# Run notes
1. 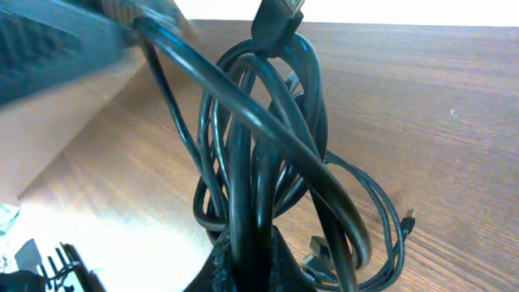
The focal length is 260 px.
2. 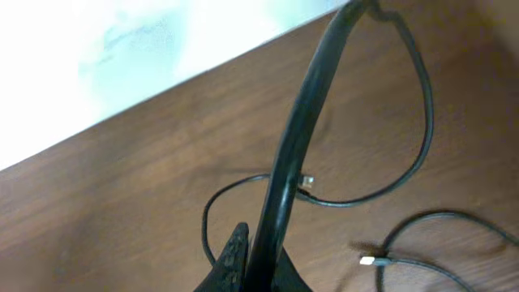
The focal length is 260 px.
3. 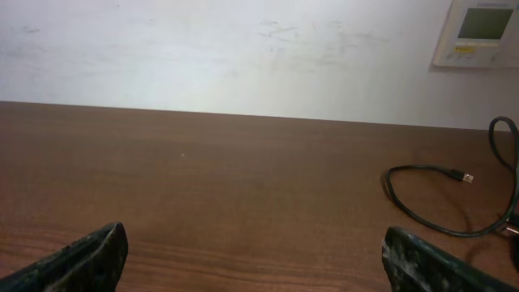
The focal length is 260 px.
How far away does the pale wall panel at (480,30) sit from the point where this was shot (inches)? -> The camera is 19.6 inches from the pale wall panel at (480,30).
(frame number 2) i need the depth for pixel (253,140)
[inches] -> I'd estimate 15.4 inches.
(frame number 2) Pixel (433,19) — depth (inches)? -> Somewhere near 14.6 inches.
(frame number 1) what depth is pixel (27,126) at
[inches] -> Estimated at 29.1 inches.
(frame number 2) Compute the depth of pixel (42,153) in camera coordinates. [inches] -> It's about 18.9 inches away.
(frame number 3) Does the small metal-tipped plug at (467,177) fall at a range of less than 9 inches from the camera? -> no
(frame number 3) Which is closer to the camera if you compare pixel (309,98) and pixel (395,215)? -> Pixel (395,215) is closer.
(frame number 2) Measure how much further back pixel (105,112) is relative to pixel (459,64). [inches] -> Roughly 3.8 inches.
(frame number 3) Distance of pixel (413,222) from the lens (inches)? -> That's 13.5 inches.
